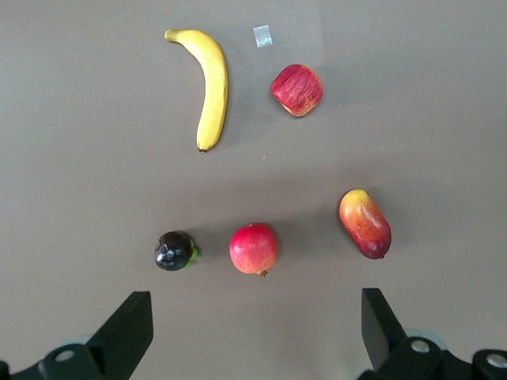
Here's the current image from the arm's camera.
If a detector's box slid from the banana onto the apple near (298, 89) by mistake, did it slide right or left? right
After giving the photo a quarter turn to the right, is the gripper below or above the banana? below
